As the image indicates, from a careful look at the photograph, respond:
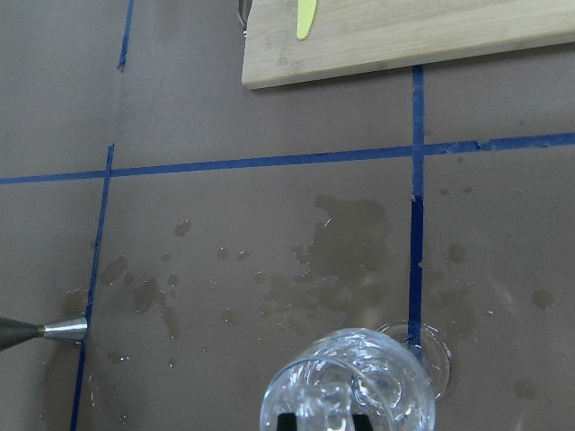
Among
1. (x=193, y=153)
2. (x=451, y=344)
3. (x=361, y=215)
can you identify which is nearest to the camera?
(x=451, y=344)

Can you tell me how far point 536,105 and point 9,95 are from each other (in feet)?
2.523

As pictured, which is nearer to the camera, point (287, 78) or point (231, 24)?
point (287, 78)

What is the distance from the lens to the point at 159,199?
50.6cm

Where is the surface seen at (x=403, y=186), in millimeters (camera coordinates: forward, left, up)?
(377, -105, 25)

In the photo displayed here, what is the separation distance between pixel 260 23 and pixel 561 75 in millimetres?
297

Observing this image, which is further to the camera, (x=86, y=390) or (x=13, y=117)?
(x=13, y=117)

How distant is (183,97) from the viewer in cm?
51.7

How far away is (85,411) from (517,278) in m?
0.497

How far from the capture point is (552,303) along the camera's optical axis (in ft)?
1.026

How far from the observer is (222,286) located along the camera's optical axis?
0.445m

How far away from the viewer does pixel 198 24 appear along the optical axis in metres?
0.526

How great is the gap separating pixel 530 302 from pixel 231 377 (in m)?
0.283

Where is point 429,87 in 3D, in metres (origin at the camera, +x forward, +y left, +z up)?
(0.382, -0.130, 0.117)

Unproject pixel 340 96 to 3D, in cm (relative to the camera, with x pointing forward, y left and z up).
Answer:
(42.1, -5.2, 12.0)

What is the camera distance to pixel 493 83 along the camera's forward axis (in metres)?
0.358

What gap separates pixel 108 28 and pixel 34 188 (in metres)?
0.261

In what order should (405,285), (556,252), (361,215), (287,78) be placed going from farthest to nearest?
(287,78), (361,215), (405,285), (556,252)

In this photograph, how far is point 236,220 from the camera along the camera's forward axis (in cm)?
45.1

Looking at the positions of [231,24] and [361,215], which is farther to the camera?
[231,24]

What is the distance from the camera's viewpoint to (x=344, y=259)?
390 millimetres

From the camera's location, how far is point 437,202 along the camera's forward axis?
36.2 centimetres

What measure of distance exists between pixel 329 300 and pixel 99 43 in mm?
509
